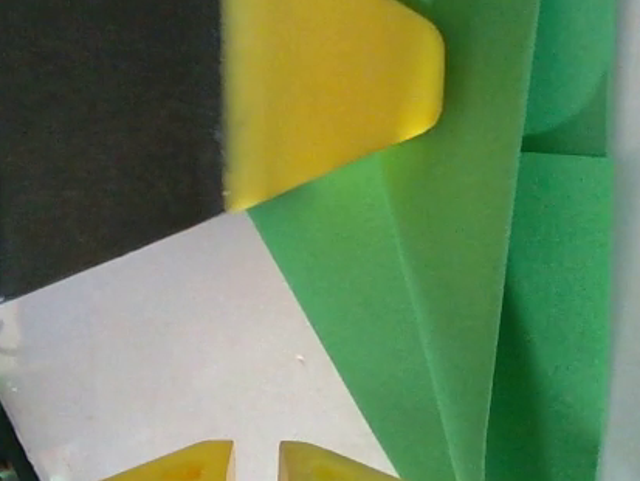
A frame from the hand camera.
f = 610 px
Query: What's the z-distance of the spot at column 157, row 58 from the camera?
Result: 0.070 meters
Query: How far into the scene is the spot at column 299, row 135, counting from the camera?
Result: 0.079 meters
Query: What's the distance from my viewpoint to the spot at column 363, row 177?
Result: 0.124 meters
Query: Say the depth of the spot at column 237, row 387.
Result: 0.172 meters
